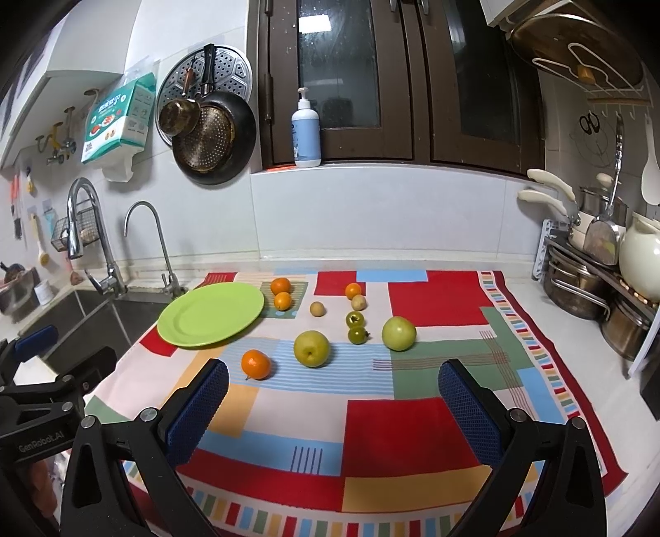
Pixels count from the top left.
Prompt: Flicking between left and right images of a stereo camera here, which would appear to jump less: the soap bottle seen at <306, 136> or the yellow-green apple seen at <312, 348>?
Response: the soap bottle

Prompt: If detections are sorted by top-left-origin y in ascending order, which comes first, the pale green apple seen at <398, 333> or the soap bottle seen at <306, 136>?
Response: the soap bottle

